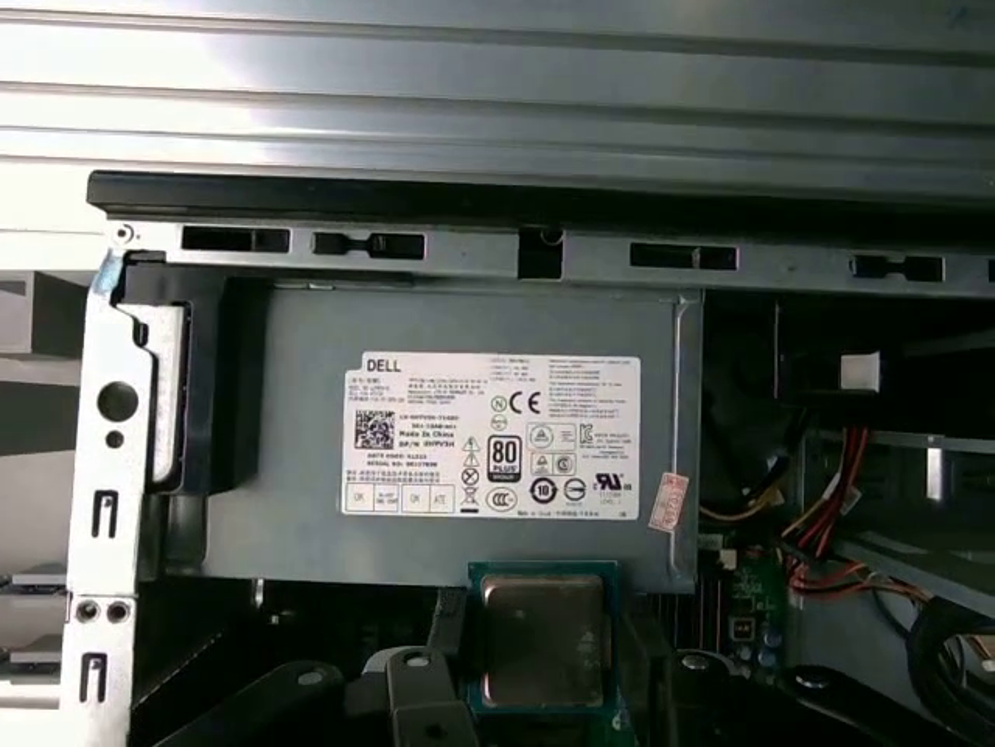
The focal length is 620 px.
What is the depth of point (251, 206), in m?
0.15
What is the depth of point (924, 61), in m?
0.33
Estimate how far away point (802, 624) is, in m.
0.31
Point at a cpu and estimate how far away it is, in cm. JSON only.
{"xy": [540, 631], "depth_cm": 14.9}
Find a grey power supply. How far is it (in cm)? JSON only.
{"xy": [468, 405], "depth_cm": 16.1}
